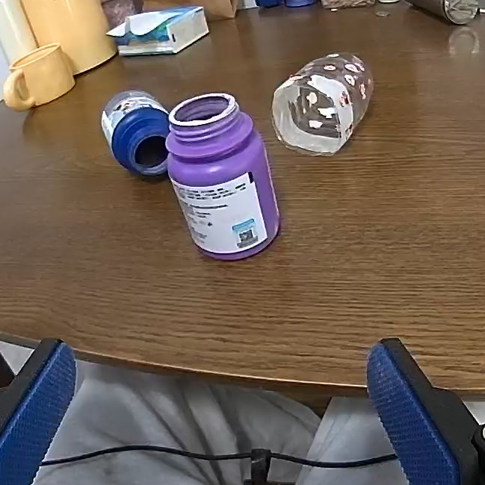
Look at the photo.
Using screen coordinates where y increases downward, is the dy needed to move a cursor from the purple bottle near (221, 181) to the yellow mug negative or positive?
Negative

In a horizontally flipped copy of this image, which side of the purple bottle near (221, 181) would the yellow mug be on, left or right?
Right

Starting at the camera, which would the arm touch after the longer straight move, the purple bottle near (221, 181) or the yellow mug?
The yellow mug

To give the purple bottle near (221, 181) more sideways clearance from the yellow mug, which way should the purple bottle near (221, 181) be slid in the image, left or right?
Right

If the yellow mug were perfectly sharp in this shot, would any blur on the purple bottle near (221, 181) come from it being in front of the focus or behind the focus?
In front of the focus

